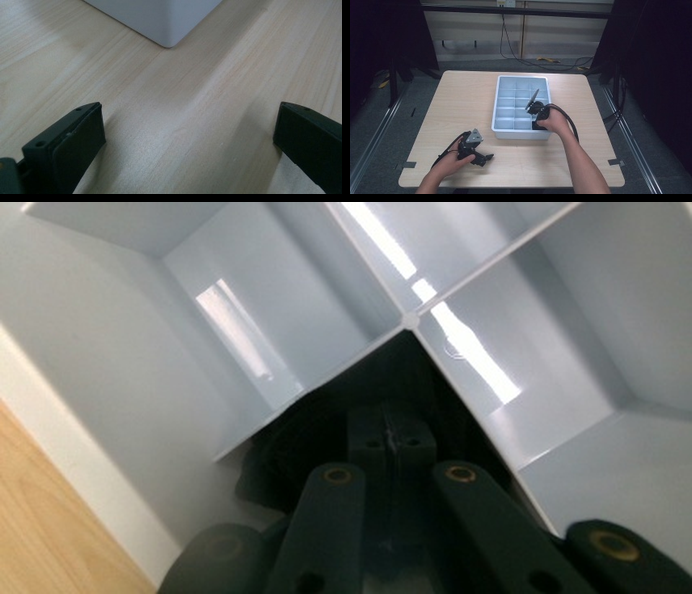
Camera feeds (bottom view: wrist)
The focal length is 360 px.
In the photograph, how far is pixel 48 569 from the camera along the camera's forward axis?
15.9 centimetres

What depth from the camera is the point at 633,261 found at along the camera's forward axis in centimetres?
9.1

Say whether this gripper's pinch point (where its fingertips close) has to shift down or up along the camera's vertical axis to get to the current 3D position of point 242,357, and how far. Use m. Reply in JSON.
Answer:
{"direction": "up", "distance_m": 0.022}

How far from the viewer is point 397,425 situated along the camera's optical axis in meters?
0.09

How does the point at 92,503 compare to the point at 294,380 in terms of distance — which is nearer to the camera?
the point at 92,503

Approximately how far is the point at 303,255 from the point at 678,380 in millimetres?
125

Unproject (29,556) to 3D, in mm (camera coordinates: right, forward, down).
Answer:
(-141, 158, 71)

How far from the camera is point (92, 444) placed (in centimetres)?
6.0

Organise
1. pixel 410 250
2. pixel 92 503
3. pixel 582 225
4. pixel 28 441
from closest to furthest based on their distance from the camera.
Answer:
pixel 92 503 < pixel 582 225 < pixel 410 250 < pixel 28 441

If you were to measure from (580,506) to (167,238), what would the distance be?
15.9 centimetres

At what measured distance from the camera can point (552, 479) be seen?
0.12 m

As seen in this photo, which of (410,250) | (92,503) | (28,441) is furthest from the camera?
(28,441)

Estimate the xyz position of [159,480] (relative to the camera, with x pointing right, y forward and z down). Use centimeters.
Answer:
(-3.6, 6.8, 1.6)

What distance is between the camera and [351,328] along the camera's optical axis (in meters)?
0.13

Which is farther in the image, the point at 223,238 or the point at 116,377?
the point at 223,238

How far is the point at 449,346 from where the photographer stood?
13.0 cm

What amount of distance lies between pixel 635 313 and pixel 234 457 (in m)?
0.12

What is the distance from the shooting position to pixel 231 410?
0.315ft

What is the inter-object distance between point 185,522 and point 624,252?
121mm

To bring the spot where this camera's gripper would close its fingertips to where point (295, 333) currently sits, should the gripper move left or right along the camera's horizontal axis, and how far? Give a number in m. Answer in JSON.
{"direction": "left", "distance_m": 0.027}

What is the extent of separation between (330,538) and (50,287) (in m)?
0.08

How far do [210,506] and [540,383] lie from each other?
0.394 feet

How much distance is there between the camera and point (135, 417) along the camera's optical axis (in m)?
0.07

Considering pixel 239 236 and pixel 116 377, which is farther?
pixel 239 236

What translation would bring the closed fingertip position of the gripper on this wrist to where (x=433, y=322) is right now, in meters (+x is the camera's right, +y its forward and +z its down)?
(0.023, 0.017, -0.034)

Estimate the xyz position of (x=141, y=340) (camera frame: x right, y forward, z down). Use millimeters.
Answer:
(-52, 90, -15)

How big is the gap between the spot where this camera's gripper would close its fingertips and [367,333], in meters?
0.04
